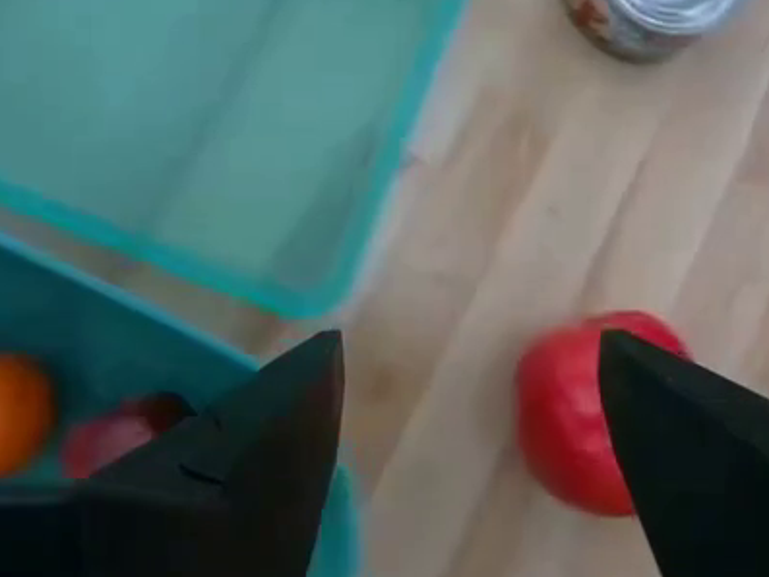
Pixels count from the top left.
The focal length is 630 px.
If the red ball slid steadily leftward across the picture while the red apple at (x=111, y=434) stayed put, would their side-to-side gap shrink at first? Yes
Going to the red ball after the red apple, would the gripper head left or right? Right
